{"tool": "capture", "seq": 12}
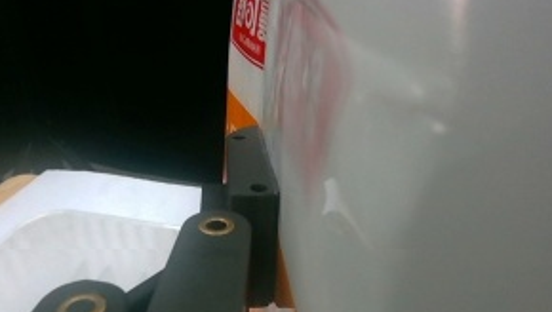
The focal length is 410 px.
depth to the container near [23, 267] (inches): 11.1
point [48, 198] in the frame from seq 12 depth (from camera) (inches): 18.3
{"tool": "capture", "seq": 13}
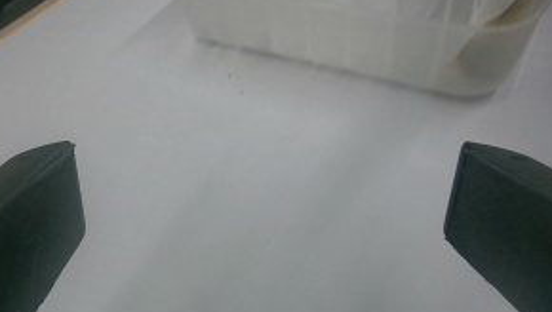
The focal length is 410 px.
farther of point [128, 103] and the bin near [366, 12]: point [128, 103]
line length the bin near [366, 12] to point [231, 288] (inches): 5.9
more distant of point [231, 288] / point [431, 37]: point [431, 37]
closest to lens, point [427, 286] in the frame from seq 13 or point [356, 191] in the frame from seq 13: point [427, 286] in the frame from seq 13
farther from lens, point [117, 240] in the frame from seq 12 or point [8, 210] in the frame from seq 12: point [8, 210] in the frame from seq 12
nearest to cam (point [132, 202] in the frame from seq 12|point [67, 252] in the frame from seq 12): point [67, 252] in the frame from seq 12
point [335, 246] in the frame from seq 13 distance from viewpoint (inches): 7.4
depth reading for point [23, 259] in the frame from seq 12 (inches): 11.0
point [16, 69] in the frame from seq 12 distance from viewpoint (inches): 44.5
